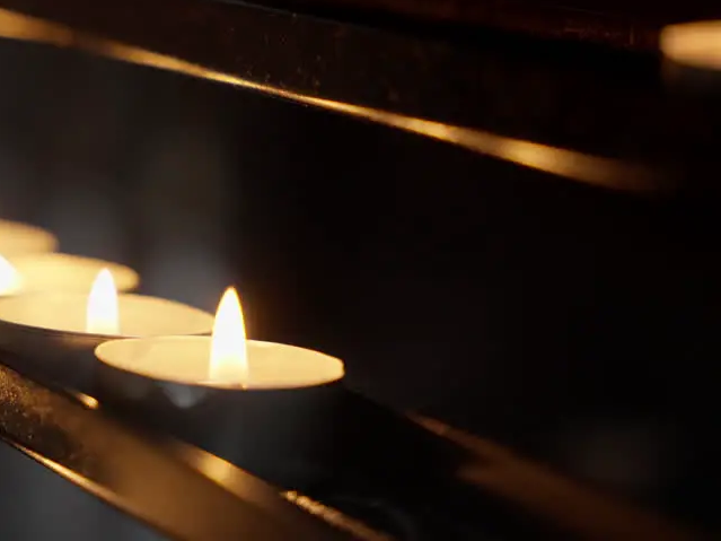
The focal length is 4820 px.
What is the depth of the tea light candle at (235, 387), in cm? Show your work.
Opposite edges: (98, 344), (322, 476)
Physical size ≈ 4.2 cm
Size in pixels = √((322 - 98)² + (476 - 344)²) = 260 px
Distance = focal length × physical size / size in pixels = 4820 × 4.2 / 260 = 77.9 cm
